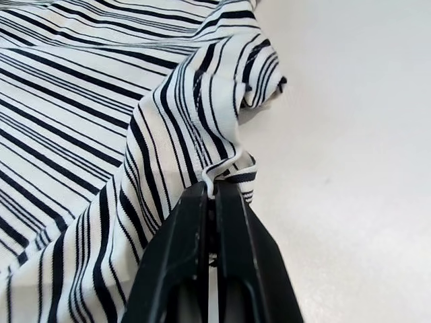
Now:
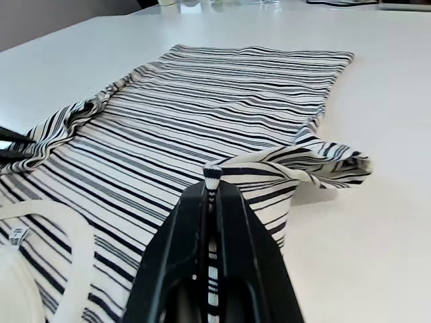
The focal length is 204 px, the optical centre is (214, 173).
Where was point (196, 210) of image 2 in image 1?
on the gripper
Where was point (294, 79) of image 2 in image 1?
out of view
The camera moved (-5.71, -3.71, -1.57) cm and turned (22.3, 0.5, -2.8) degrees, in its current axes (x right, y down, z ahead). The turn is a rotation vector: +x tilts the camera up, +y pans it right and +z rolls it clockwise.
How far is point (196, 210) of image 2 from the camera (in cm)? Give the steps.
In image 1: it moves with the camera, so can't triangulate
Depth ≈ 7.2 cm
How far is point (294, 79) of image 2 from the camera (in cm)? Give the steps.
In image 1: out of view, so can't triangulate
Depth ≈ 26.6 cm
